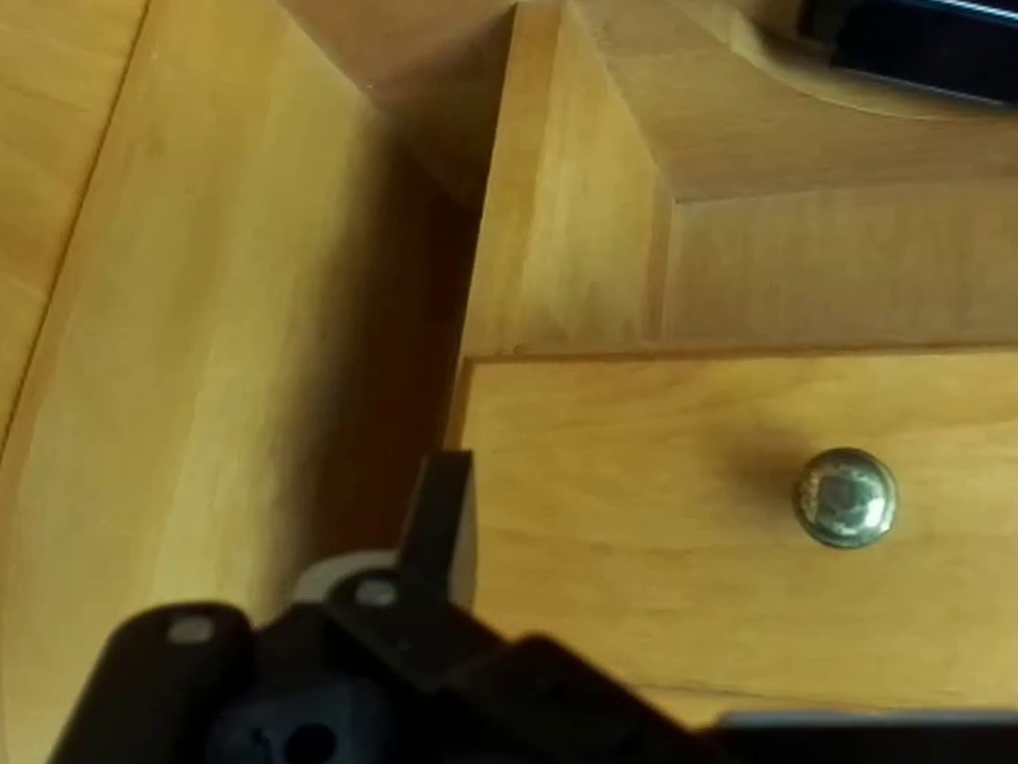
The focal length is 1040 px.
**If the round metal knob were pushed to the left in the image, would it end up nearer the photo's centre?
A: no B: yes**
B

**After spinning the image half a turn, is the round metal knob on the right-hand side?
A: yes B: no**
B

